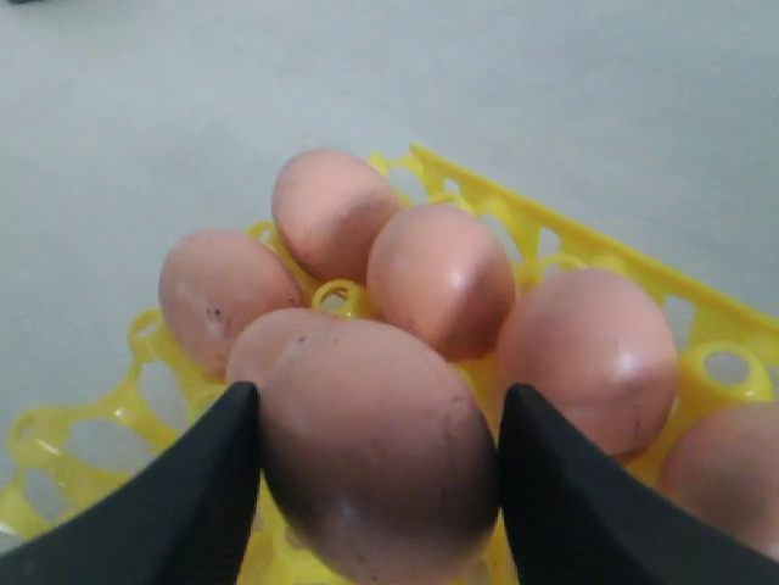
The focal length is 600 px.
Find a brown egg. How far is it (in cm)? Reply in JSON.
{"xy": [382, 466], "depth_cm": 9.6}
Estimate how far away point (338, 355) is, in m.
0.10
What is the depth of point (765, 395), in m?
0.14
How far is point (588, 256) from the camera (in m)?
0.20
